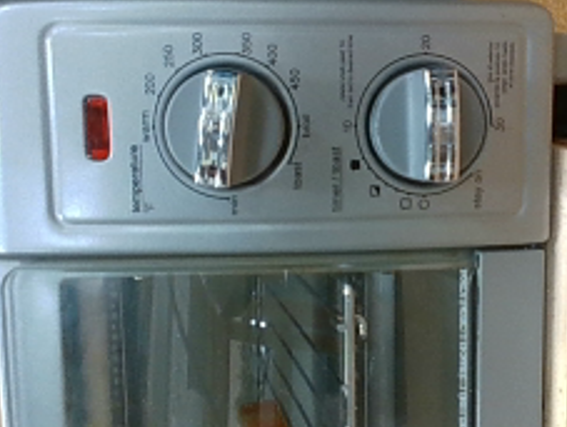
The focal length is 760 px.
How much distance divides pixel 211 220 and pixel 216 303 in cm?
3.0

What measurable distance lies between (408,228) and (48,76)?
0.389 feet

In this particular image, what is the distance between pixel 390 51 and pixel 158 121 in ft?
0.242

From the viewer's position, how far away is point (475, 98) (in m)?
0.231

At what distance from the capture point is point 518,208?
0.796 feet

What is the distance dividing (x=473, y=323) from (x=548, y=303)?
0.026 m

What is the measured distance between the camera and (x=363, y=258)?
243 mm

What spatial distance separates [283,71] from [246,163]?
1.21 inches

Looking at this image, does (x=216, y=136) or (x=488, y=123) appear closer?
(x=216, y=136)

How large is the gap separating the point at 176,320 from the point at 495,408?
0.111 m

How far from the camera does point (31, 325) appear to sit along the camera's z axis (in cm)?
25.1

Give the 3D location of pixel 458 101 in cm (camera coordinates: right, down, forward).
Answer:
(5.0, -3.2, 21.5)

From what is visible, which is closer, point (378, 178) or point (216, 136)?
point (216, 136)

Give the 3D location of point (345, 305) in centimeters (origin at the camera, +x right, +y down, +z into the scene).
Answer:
(2.1, 3.1, 25.1)

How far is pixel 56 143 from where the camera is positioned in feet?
0.781

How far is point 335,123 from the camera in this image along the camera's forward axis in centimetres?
23.4

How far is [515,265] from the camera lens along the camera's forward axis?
0.813 ft

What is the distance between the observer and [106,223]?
0.240 metres

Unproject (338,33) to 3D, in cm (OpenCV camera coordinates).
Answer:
(1.7, -5.4, 23.1)

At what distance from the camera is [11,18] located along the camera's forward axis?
234 millimetres

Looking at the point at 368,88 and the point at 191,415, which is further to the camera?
the point at 191,415
